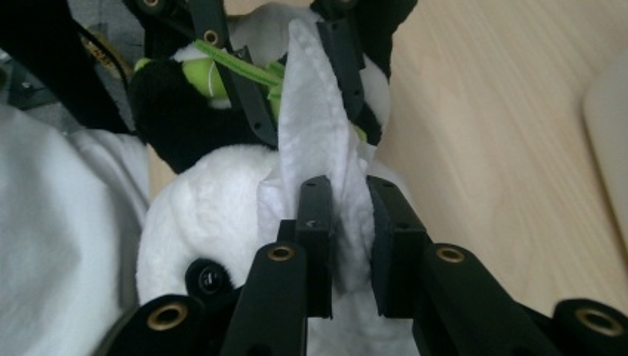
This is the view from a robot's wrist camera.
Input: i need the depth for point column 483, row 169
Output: I'd say 0.235 metres.
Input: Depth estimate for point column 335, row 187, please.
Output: Roughly 0.085 metres from the viewpoint.
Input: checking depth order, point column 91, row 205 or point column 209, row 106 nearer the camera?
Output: That's point column 209, row 106.
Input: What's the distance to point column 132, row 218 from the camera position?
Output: Roughly 0.332 metres from the viewpoint.
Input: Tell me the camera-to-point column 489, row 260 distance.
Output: Its depth is about 0.210 metres.
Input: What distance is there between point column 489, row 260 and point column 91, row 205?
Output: I get 0.343 metres.
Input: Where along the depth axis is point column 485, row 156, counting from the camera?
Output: 0.239 metres or so.
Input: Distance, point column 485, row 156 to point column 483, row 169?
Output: Straight line: 0.011 metres.
